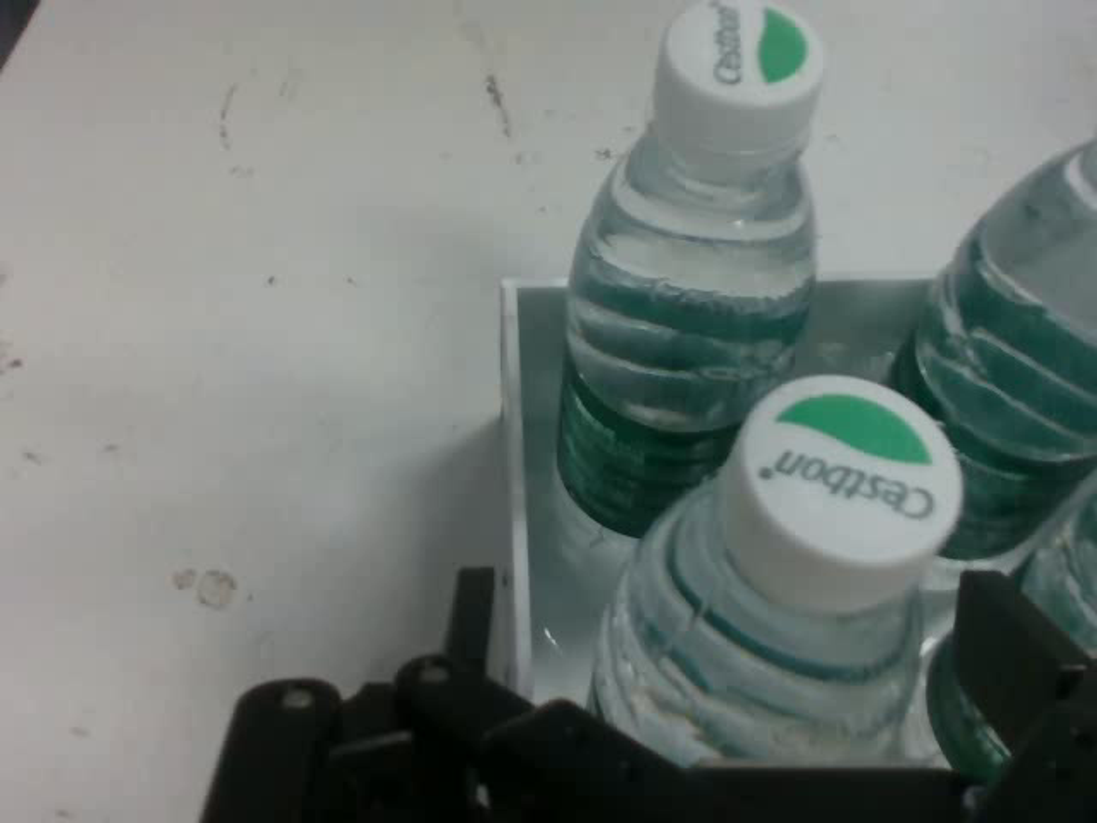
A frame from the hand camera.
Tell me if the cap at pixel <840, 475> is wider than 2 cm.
yes
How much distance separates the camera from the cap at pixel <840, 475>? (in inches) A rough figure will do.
Maybe 6 in.
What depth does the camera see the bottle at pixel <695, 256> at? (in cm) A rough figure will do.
Somewhere near 23 cm.
